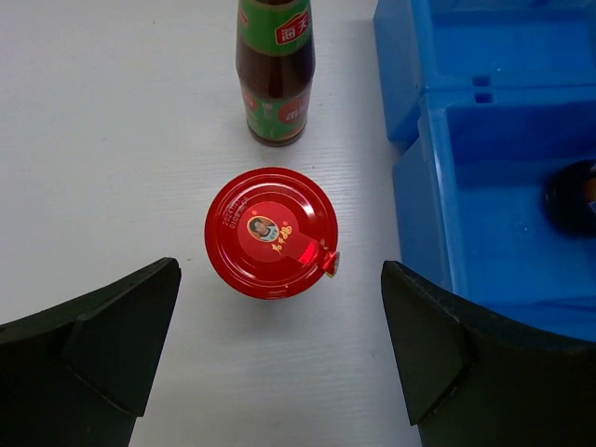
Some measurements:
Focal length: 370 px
Compute the depth difference, pixel (194, 93) minus pixel (297, 19). Reply in plain English.
=> Just about 14.8 cm.
Compute the depth difference, pixel (44, 103) minus pixel (245, 26). Reply in plain English.
=> Just about 13.3 cm.
Compute the depth difference, pixel (218, 39) minus pixel (421, 127). Reply in plain English.
=> Just about 11.4 cm.
depth of pixel (430, 313)
Reply in plain English.
=> Pixel (430, 313) sits about 9.5 cm away.
